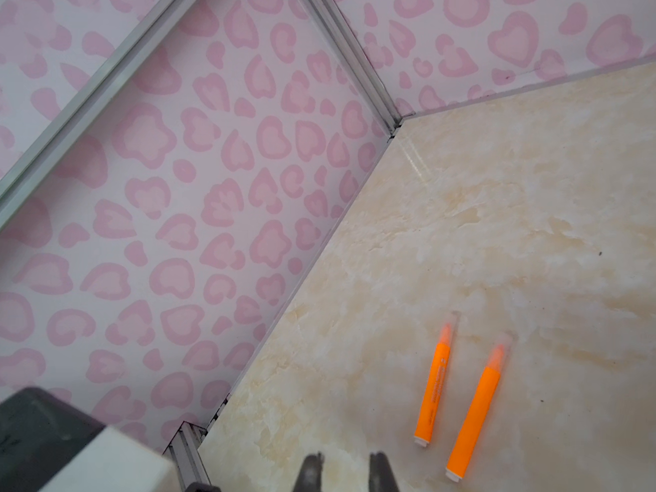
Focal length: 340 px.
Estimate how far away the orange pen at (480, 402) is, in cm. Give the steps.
True size: about 13.5 cm
Edges: (451, 479), (507, 334)
Apparent size = sqrt((507 - 451)^2 + (479 - 334)^2) = 155 px
Distance from the camera = focal length * true size / apparent size = 340 * 13.5 / 155 = 29.6 cm
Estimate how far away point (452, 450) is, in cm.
31.2
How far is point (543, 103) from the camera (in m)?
0.470
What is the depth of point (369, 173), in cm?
76.3
